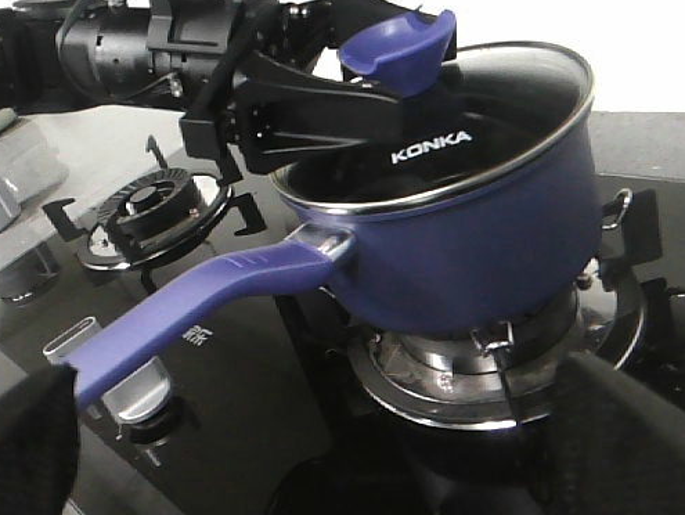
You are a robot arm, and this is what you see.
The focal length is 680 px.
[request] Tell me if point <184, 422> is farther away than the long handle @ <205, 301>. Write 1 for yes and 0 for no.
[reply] 1
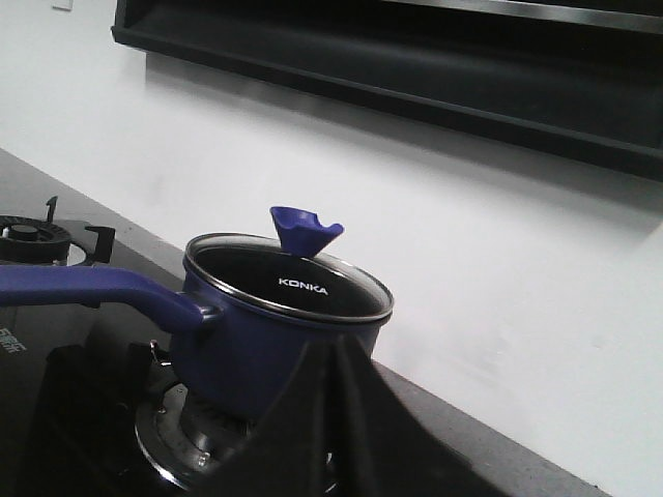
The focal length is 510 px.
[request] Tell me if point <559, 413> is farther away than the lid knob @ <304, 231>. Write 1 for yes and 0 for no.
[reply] 1
